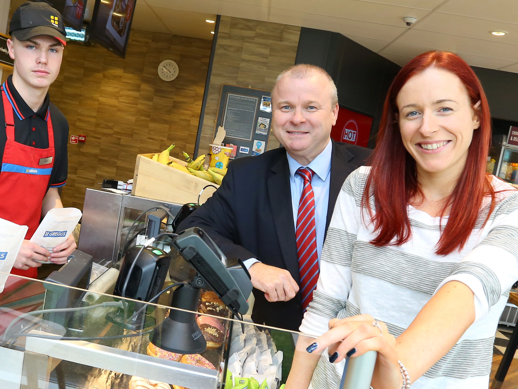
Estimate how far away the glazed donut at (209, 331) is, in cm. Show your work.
Endpoints: (205, 314), (218, 347)
Real span ≈ 5.7 cm
Span in the image = √((218 - 205)² + (347 - 314)²) = 35 px
Focal length ≈ 590 px
Distance = focal length · real span / span in the image = 590 · 5.7 / 35 = 96.1 cm
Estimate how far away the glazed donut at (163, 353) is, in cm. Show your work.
Endpoints: (147, 347), (179, 360)
Real span ≈ 5.7 cm
Span in the image = √((179 - 147)² + (360 - 347)²) = 35 px
Distance = focal length · real span / span in the image = 590 · 5.7 / 35 = 96.1 cm
